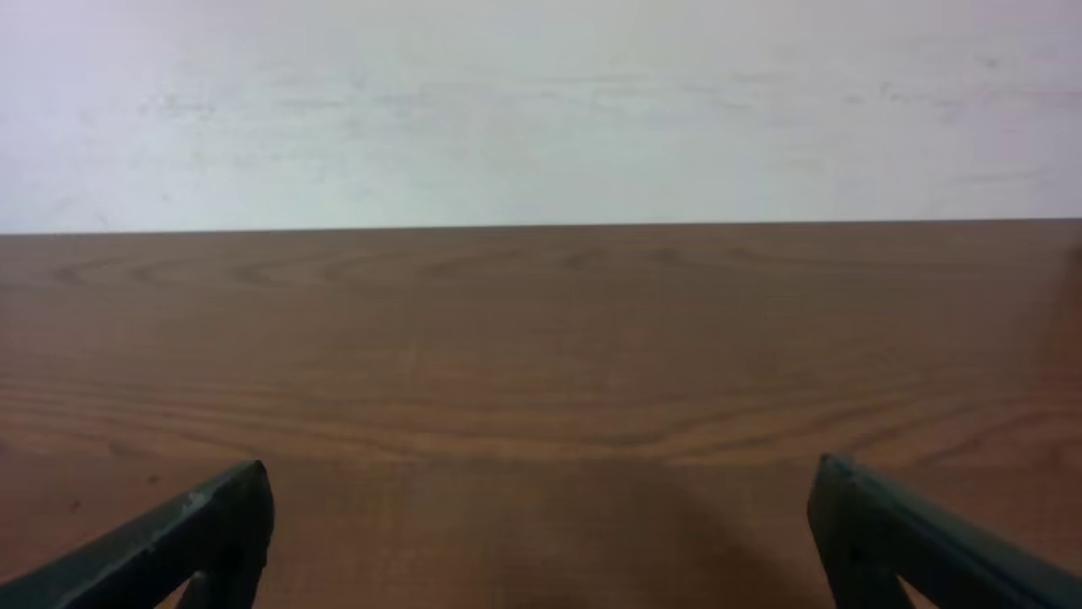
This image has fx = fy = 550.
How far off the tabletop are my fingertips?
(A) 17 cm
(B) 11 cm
A

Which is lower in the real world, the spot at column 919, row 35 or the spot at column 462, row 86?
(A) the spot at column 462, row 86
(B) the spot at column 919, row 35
A

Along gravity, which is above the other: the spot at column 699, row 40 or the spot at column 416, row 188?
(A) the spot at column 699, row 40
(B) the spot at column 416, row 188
A

